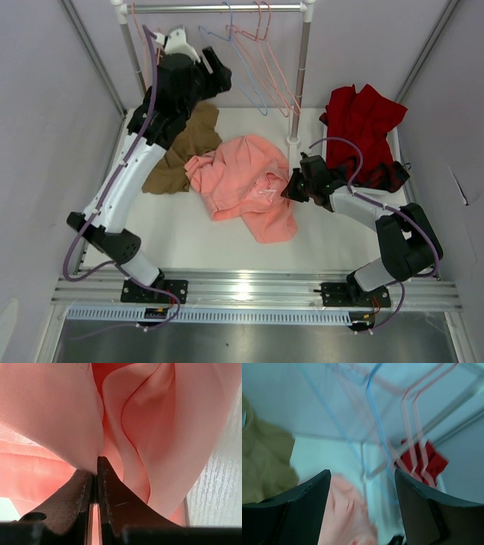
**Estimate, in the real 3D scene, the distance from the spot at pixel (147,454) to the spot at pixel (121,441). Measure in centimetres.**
1.8 cm

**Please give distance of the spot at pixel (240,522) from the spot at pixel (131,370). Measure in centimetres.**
11.4 cm

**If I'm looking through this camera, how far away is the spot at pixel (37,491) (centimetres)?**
21.2 cm

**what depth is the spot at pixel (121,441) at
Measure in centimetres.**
17.4 cm

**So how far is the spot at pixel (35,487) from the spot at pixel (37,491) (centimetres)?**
0.3 cm

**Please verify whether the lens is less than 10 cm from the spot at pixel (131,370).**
no

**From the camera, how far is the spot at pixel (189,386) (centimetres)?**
14.9 cm

